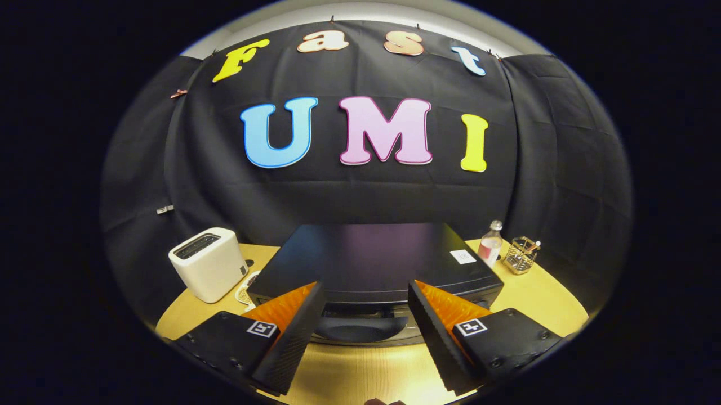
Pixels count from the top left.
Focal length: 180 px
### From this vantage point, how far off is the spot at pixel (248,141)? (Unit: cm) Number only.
58.4

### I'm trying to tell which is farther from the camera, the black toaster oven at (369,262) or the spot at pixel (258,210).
spot at pixel (258,210)

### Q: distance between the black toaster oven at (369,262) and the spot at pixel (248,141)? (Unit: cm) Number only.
70.8

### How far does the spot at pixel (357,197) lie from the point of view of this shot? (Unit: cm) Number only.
70.7

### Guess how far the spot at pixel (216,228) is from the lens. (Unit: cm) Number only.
41.6

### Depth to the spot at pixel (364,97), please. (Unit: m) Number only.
0.579

